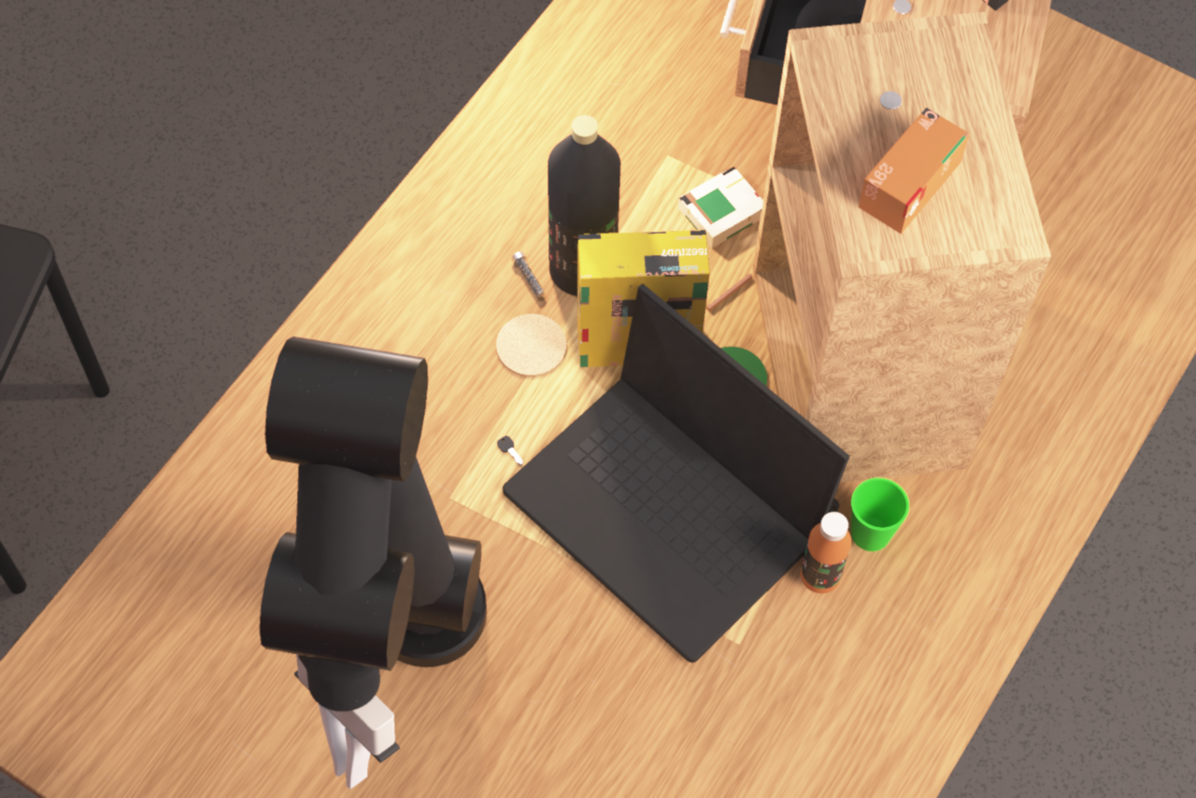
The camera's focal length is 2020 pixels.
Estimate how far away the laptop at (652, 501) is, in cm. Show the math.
Actual size ≈ 31.3 cm
Edge pixels: (592, 575), (756, 378)
Apparent size = √((756 - 592)² + (575 - 378)²) = 256 px
Distance = focal length · actual size / apparent size = 2020 · 31.3 / 256 = 247.0 cm
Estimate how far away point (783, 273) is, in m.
2.60
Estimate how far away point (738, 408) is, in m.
2.36
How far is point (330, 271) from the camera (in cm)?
260.5
